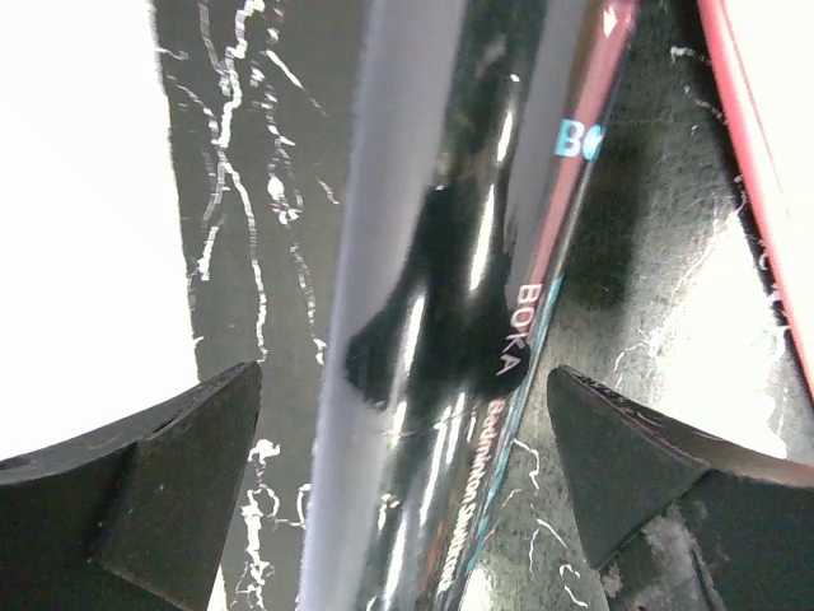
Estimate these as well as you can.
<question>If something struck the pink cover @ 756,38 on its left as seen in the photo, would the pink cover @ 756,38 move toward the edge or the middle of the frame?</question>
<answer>the edge</answer>
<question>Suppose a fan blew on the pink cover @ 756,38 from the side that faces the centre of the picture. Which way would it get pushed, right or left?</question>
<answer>right</answer>
